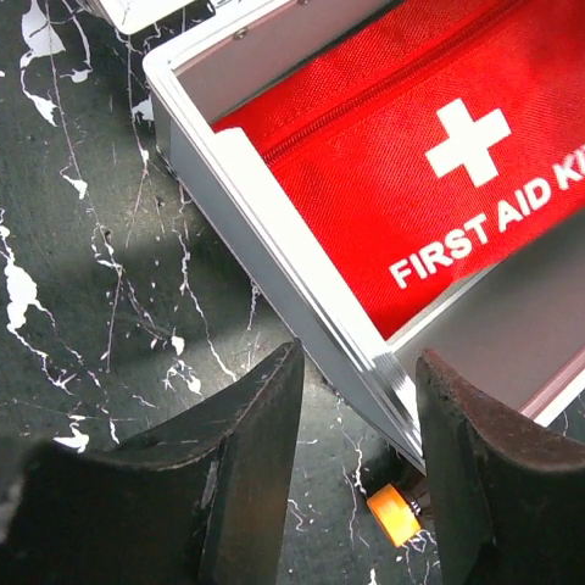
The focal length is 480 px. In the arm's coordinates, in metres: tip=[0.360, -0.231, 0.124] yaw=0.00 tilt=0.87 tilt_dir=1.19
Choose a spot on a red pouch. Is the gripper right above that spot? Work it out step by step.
Red pouch: at (462, 124)
Spot straight below the gripper: (357, 356)
Error right in the picture ≈ 0.071 m
Error up in the picture ≈ 0.091 m
Picture right, in the arm's axes = (cos(yaw), sin(yaw)) = (cos(0.00), sin(0.00)) = (1.000, 0.000)
Picture up, in the arm's axes = (-sin(yaw), cos(yaw)) = (0.000, 1.000)
Move = error right × picture right + error up × picture up = 0.071 × (1.000, 0.000) + 0.091 × (0.000, 1.000) = (0.071, 0.091) m
Goal = tip + move = (0.360, -0.231) + (0.071, 0.091) = (0.431, -0.140) m
Distance to move = √(0.071² + 0.091²) = 0.115 m
Lined up (within 0.02 m)? 0.115 ≥ 0.02, so no
